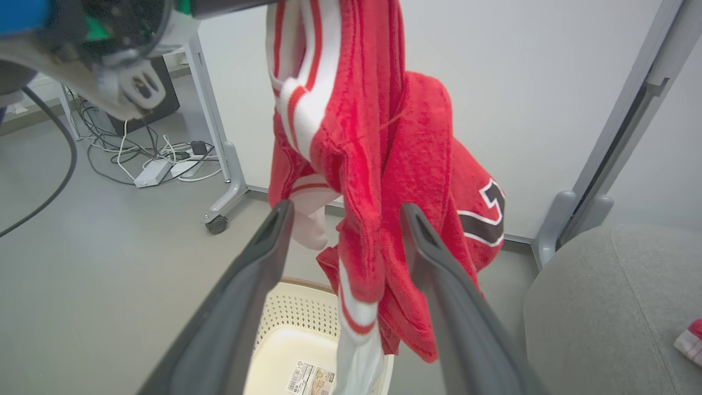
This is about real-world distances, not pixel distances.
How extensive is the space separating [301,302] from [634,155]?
0.751 metres

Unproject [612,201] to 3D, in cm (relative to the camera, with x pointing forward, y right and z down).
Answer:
(58.6, 60.4, 1.6)

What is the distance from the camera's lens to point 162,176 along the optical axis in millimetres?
1120

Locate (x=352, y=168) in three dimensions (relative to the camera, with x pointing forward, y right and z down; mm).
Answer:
(91, 1, -9)

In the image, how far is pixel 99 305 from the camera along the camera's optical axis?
25.62 inches

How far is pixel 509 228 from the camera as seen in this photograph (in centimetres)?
71.0

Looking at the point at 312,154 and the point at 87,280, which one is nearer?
the point at 312,154

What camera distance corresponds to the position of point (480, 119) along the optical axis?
585 mm

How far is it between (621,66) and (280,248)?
67.9 cm

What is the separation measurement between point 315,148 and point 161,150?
1520 mm

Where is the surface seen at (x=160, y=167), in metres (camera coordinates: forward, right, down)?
(1.146, -0.821, -0.118)

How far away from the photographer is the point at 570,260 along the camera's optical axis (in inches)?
15.73

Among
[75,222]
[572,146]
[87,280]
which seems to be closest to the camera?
[572,146]

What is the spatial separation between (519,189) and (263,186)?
2.517ft

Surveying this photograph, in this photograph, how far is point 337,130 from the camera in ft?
0.297

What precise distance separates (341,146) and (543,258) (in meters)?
0.784

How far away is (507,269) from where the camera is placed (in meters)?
0.730

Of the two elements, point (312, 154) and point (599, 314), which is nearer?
point (312, 154)

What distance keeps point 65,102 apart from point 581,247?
7.112ft

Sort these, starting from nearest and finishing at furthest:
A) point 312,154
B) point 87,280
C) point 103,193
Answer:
point 312,154, point 87,280, point 103,193

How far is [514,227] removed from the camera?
0.711 m

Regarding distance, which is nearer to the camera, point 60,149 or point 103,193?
point 103,193

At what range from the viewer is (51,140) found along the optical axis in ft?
4.757
